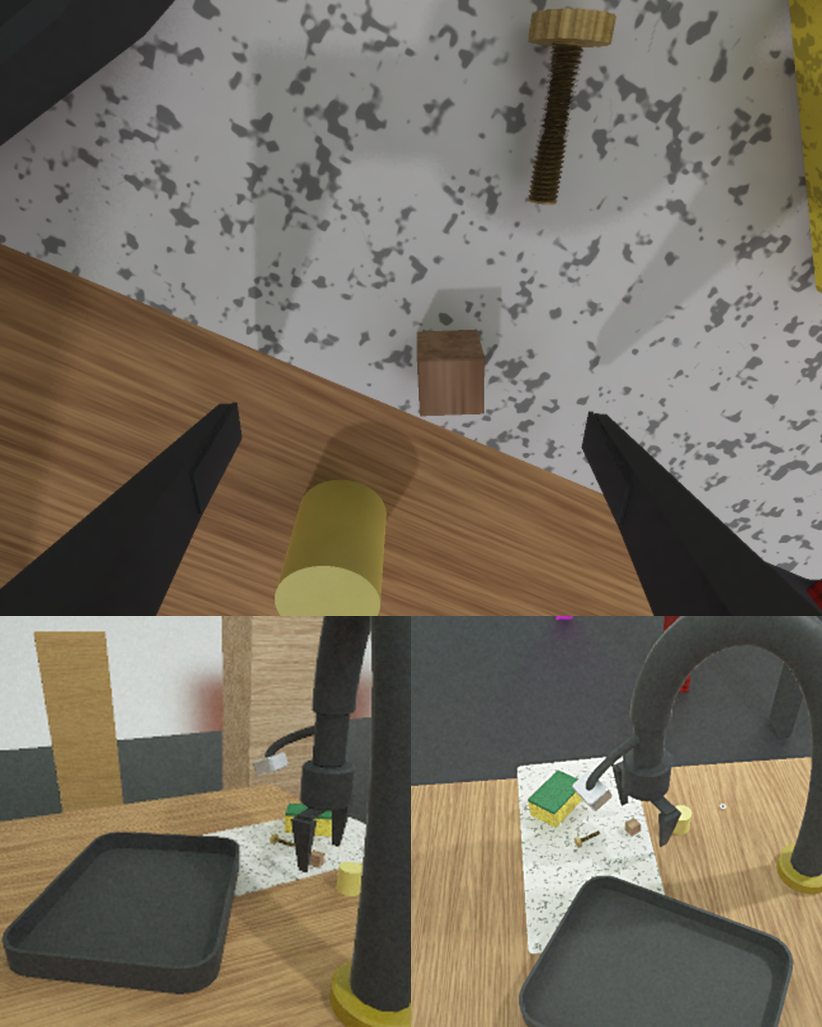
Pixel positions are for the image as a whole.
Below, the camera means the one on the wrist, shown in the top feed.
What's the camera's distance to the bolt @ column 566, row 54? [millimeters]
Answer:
115 mm
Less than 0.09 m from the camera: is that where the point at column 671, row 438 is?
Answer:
nope
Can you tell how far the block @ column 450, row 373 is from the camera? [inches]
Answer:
5.6 in
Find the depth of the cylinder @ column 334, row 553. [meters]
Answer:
0.156 m
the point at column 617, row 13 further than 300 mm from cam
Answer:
nope
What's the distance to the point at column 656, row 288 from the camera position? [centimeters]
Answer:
15.2 cm
